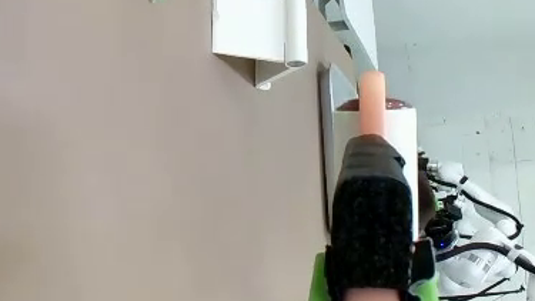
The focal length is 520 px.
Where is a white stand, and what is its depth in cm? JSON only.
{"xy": [257, 13], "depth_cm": 58.3}
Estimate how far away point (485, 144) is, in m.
4.010
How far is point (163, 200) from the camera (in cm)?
42.7
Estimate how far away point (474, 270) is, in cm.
129.7
